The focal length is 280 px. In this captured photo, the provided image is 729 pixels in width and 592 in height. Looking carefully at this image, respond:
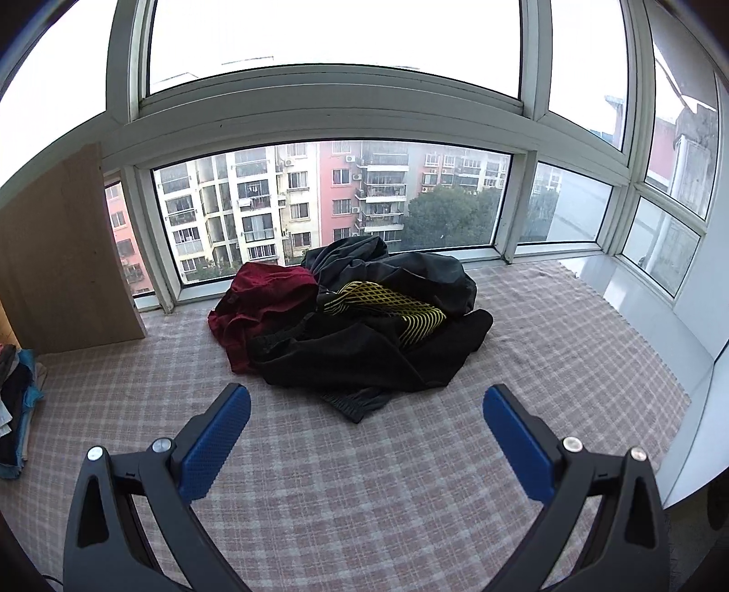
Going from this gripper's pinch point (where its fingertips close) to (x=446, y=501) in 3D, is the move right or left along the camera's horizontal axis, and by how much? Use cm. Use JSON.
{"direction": "right", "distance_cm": 9.6}

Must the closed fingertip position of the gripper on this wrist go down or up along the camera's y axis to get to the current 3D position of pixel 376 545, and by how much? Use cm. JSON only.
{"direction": "down", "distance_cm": 22.7}

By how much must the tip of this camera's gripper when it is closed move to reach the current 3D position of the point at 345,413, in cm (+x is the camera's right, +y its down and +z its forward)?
(-2.8, 10.8, 22.4)

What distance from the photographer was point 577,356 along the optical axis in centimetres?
44.7

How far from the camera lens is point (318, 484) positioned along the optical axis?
283 mm

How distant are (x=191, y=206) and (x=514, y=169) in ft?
2.511

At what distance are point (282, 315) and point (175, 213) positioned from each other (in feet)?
1.053

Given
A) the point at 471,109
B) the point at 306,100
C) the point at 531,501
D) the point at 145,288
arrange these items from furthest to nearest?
the point at 145,288 → the point at 471,109 → the point at 306,100 → the point at 531,501

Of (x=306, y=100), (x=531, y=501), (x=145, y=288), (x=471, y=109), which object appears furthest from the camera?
(x=145, y=288)

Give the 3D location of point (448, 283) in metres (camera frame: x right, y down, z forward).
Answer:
(0.135, -0.034, 0.445)

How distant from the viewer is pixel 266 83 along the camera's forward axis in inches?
13.72

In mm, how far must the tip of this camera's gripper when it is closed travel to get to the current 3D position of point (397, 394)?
284

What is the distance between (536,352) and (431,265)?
26.6cm

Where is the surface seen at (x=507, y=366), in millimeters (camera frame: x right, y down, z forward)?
(245, 107, 435)

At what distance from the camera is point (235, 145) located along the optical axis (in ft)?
1.314

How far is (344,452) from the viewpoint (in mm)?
320

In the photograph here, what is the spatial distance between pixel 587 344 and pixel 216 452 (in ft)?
2.197

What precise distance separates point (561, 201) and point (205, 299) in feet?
3.539

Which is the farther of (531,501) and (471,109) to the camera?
(471,109)

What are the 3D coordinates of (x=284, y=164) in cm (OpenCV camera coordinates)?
(-15.6, -27.0, 48.0)

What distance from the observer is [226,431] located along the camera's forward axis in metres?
0.086

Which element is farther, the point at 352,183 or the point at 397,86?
the point at 352,183

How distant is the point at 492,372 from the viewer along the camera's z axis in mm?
425

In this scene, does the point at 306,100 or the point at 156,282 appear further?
the point at 156,282

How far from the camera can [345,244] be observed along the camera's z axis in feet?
1.891

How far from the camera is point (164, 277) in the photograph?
0.489 m

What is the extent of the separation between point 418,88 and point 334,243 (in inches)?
14.74
